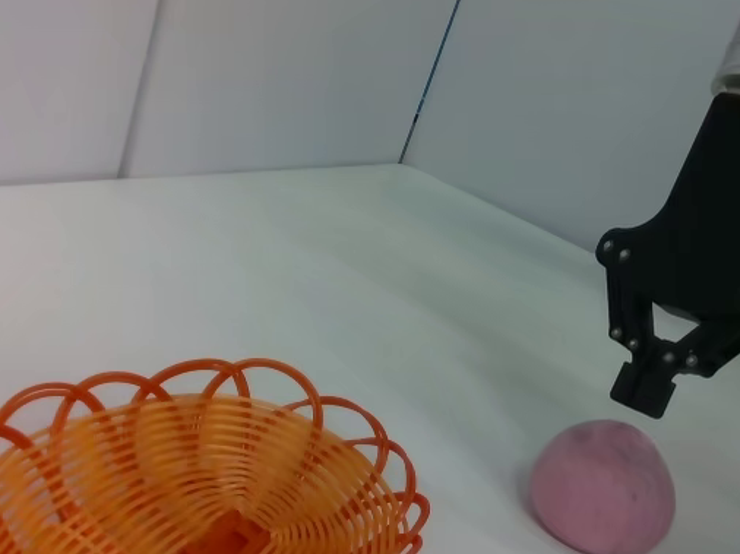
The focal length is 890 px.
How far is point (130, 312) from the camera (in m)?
0.442
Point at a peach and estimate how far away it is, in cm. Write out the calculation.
Location: (604, 487)
Opposite edges: (538, 455), (671, 521)
Size in the image = √((671 − 538)² + (521 − 455)²) = 148 px
True size ≈ 6.4 cm
Depth = focal length × true size / size in the image = 890 × 6.4 / 148 = 38.5 cm
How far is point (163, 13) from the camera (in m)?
0.562
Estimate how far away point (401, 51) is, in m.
0.822
